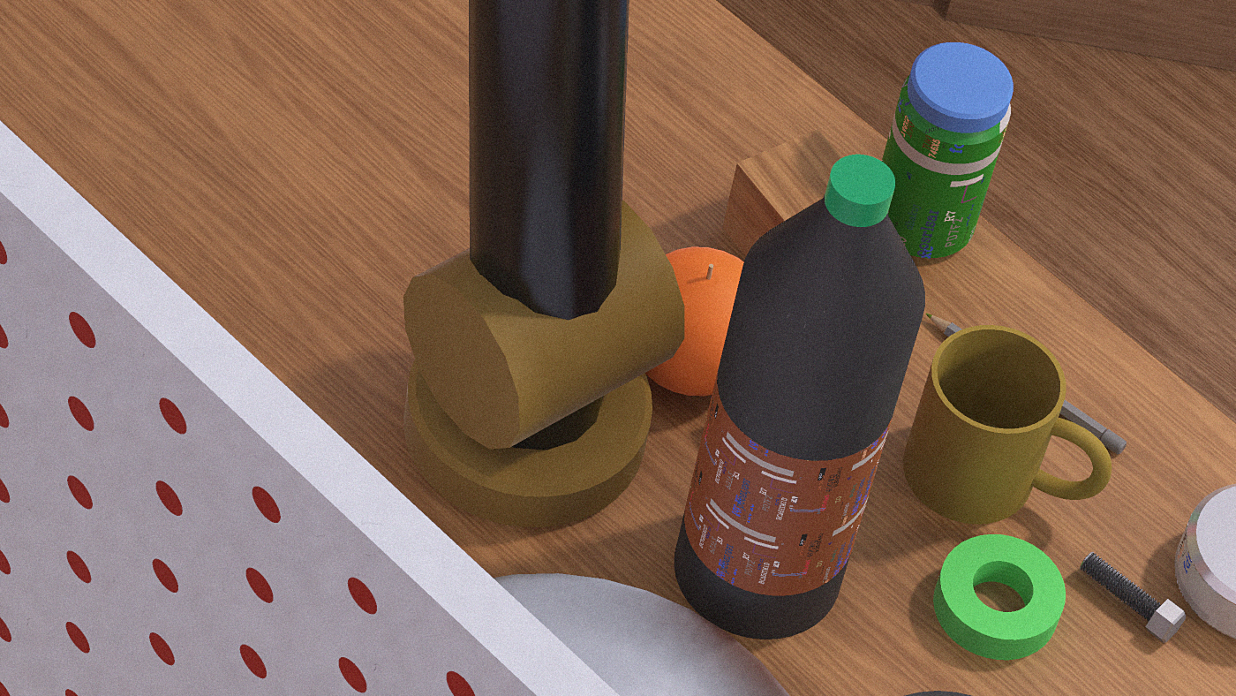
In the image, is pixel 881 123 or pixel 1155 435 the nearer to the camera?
pixel 1155 435

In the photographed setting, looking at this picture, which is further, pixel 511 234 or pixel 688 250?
pixel 688 250

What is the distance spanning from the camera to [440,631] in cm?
116.1

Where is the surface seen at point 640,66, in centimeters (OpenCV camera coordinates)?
(1.3, -16.2, 210.3)

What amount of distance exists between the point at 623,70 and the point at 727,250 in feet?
1.043

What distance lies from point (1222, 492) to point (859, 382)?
0.304 meters

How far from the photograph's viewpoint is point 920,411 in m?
1.909

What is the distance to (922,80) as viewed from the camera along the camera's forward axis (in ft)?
6.415

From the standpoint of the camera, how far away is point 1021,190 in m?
3.068

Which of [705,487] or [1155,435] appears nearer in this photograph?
[705,487]

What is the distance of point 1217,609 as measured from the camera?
189.0cm

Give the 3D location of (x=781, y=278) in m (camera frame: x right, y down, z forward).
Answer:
(0.076, -0.032, 1.684)

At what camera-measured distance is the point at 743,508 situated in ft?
5.867

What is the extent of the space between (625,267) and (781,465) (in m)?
0.143

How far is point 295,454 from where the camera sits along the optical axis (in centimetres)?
118.1

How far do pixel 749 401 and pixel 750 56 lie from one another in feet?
1.418

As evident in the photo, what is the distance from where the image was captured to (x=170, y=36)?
6.799ft

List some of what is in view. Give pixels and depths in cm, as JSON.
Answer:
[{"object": "bottle", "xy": [800, 410], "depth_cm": 171.7}, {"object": "bolt", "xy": [1136, 599], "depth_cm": 189.5}]
